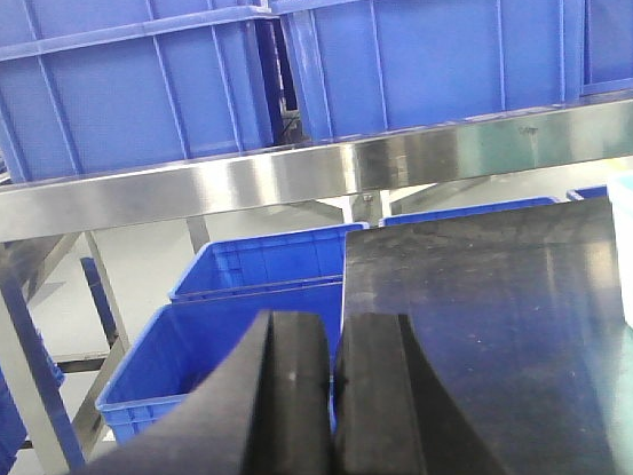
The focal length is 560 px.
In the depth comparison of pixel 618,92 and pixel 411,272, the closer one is pixel 411,272.
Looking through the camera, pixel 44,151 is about 0.672 meters away.
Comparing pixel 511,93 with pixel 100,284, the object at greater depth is pixel 100,284.
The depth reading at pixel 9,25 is 0.624 meters.
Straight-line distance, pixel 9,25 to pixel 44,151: 0.142 meters.
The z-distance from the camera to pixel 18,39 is 0.629 meters.
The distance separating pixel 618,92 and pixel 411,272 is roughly 0.404 meters.
